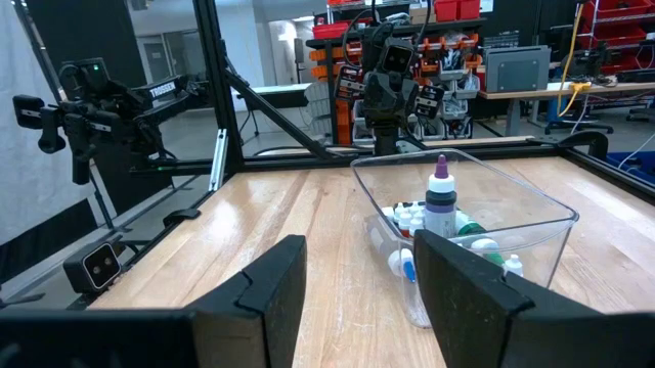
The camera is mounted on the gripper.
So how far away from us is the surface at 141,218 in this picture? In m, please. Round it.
Around 2.56 m.
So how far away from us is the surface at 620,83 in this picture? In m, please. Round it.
Around 2.11 m.
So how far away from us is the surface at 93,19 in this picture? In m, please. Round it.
Around 2.35 m.
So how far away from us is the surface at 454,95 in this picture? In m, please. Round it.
Around 2.16 m.
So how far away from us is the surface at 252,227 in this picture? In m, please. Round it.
Around 0.52 m.
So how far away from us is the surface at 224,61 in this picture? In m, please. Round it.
Around 0.70 m.
